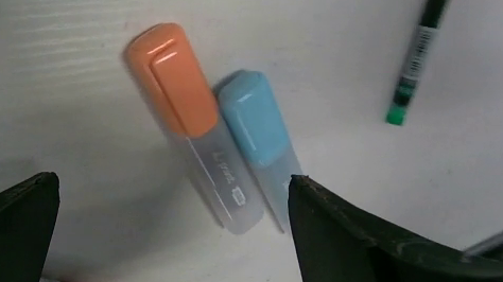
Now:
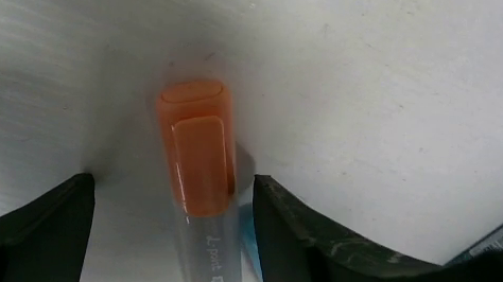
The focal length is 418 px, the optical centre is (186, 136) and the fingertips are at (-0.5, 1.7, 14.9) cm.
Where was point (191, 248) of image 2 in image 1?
[204, 172]
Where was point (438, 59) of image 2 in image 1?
out of view
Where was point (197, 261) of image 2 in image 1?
[214, 181]
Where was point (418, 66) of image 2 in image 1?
out of view
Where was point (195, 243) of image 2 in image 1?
[206, 165]
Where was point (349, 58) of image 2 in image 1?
out of view
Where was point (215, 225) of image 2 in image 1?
[215, 138]
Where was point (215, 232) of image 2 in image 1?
[218, 146]
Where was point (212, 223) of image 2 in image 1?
[212, 137]
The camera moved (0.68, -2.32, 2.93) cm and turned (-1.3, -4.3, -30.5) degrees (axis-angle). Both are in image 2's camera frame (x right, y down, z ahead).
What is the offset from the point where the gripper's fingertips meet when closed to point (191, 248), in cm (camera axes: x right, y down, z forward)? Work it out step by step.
Same point in image 1: (204, 172)
Lens distortion: small
Corrected for the turn = (204, 172) rotated by (1.3, 4.3, 30.5) degrees = (216, 175)
Shift in y = 175 - 248 = -73 px
Pixels from centre = 175 - 136 = 39 px
Depth = (focal length * move down - pixels from centre * move ahead) / shift = (418 * (-2.32) - 39 * 2.93) / (-73) = (-969.76 - 114.27) / (-73) = -1084.03 / (-73) = 14.8 cm
Right of the camera = (x - centre x) * depth / focal length = (191 - 186) * 14.8 / 418 = 0.2 cm
Down from the camera = (y - centre y) * depth / focal length = (248 - 136) * 14.8 / 418 = 4.0 cm
From the fingertips = (right, down, depth) - fingertips = (0.2, 4.0, 14.8) - (-0.5, 1.7, 14.9) = (0.7, 2.3, -0.1) cm
Would closing now pinch that exact spot? maybe
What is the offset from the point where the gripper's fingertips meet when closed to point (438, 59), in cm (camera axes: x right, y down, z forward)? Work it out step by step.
Same point in image 1: out of view, so can't triangulate
Estimated depth: about 13.5 cm
Right of the camera: about 8.3 cm
Down from the camera: about -2.5 cm
From the fingertips = (right, down, depth) - fingertips = (8.3, -2.5, 13.5) - (-0.5, 1.7, 14.9) = (8.8, -4.2, -1.4) cm
Would closing now pinch that exact spot? no
